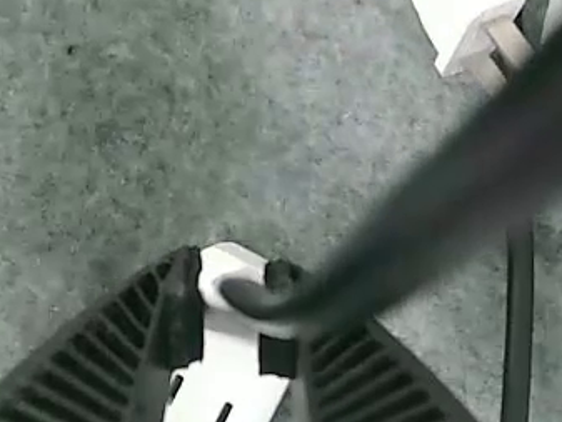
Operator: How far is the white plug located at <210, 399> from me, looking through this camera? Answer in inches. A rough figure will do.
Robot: 7 inches.
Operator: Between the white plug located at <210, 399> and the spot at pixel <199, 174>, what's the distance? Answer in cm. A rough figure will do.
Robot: 5 centimeters.
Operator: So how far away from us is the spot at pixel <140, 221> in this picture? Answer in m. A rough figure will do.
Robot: 0.19 meters.
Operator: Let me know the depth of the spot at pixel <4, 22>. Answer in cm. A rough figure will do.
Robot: 19 centimeters.
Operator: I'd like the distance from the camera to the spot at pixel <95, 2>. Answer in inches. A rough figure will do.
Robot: 7 inches.
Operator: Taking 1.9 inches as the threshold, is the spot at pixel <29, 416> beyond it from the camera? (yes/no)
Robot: Yes.
